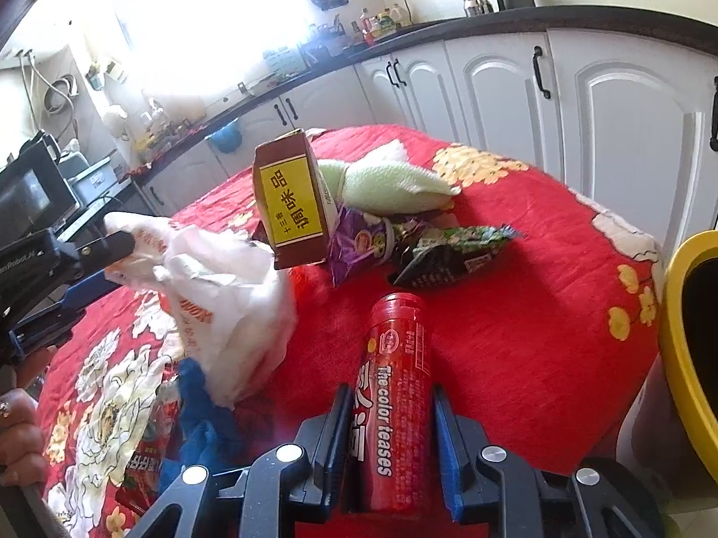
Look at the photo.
I need the actual distance from the red candy tube @ column 396, row 405 to the brown box @ column 291, row 204, not the on-screen one.
Answer:
9.4 cm
Before the grasp: does the red candy tube fit within a 5 cm grip aperture? (Y/N)
Answer:
Y
depth of the brown box
Answer:
12.7 cm
What's the z-distance of the red candy tube from the camera?
Answer:
10.0 cm
